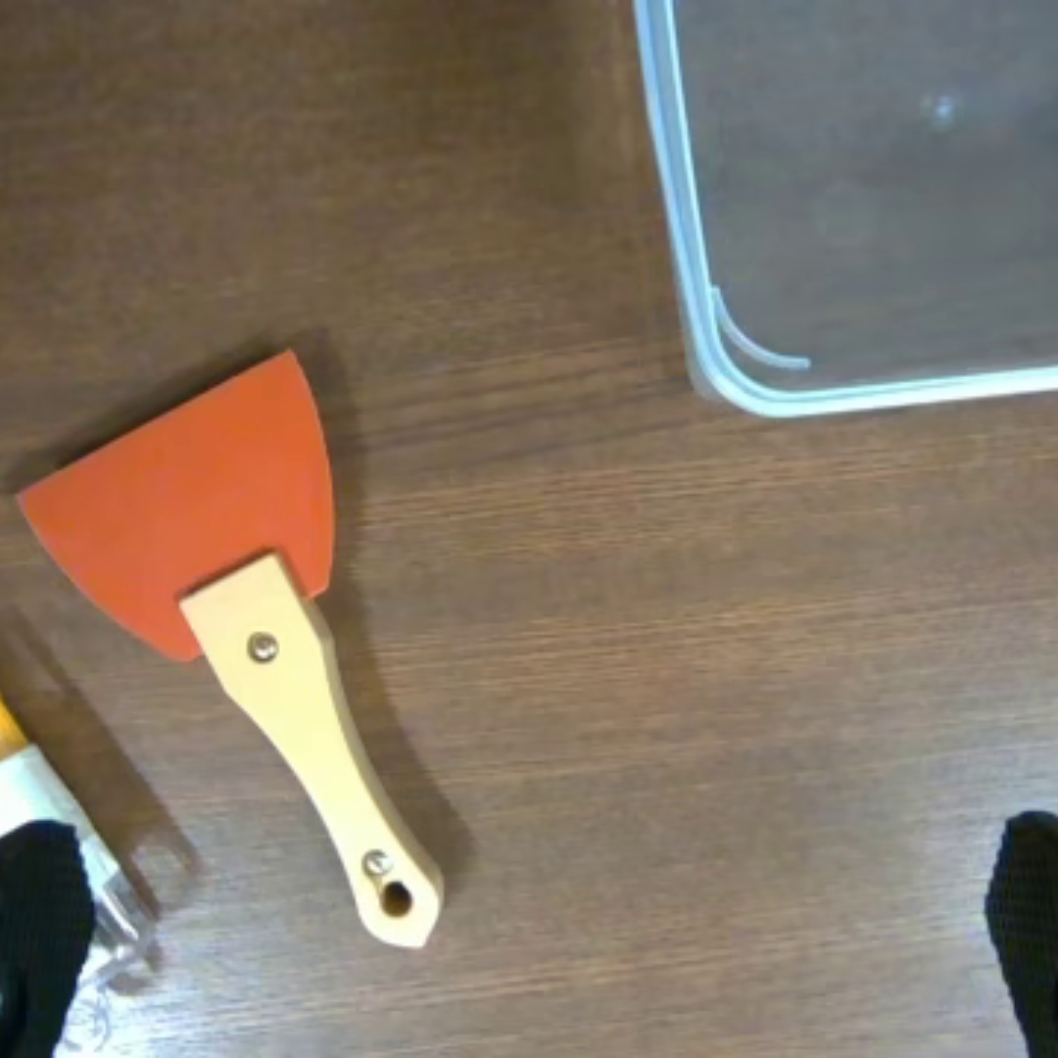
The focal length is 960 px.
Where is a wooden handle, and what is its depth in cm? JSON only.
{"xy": [260, 627], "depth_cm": 29.0}
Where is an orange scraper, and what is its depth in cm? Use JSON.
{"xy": [180, 524], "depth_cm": 29.2}
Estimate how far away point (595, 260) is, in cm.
29.9
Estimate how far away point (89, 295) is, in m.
0.306
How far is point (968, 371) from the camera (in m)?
0.295
